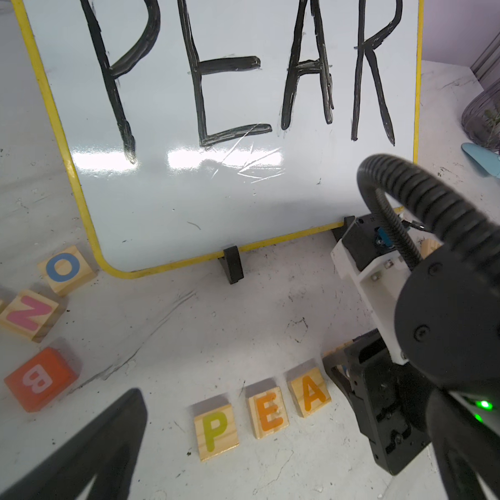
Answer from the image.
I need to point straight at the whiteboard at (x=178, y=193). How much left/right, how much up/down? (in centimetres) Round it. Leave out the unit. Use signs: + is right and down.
[-10, -2]
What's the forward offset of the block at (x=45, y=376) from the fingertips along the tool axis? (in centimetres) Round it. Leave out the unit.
8
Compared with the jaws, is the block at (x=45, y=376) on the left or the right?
left
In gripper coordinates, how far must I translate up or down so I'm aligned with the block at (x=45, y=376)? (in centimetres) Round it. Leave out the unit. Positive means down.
8
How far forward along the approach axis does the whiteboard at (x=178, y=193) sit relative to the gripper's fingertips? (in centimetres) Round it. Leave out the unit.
17
